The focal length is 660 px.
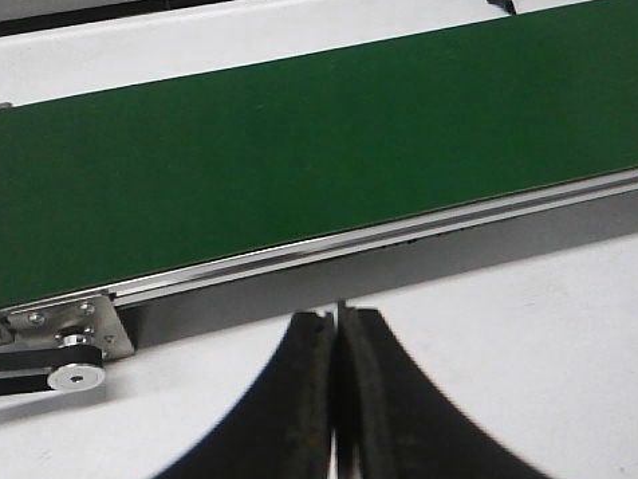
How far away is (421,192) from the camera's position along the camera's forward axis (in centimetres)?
36.5

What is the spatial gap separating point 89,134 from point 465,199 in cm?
22.8

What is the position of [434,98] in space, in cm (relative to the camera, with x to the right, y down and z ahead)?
(7.3, -8.8, 40.7)

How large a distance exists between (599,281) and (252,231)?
21.8 cm

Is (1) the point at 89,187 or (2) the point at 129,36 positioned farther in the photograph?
(2) the point at 129,36

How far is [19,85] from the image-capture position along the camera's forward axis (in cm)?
53.2

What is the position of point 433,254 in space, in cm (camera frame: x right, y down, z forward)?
(7.4, 0.9, 42.5)

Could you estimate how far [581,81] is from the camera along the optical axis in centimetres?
41.0

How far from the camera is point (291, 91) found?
41.6cm

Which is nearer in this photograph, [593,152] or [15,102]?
[593,152]

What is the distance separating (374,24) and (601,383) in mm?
347

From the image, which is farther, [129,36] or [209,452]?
[129,36]

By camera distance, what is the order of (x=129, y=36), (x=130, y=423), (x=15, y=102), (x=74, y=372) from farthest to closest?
(x=129, y=36)
(x=15, y=102)
(x=130, y=423)
(x=74, y=372)

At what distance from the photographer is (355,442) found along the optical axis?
9.5 cm

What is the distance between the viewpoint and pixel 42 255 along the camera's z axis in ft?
1.152

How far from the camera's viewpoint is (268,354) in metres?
0.395

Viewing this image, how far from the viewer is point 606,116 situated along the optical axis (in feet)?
1.284

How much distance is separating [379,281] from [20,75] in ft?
1.136

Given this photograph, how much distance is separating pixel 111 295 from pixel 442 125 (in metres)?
0.212

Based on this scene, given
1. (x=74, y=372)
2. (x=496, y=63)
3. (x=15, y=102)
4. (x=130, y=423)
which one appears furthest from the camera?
(x=15, y=102)

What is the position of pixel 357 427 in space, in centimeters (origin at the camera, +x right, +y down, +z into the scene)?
(0.5, 2.6, 9.3)

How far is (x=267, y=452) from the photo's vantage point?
0.074m

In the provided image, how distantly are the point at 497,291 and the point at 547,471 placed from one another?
4.22 inches
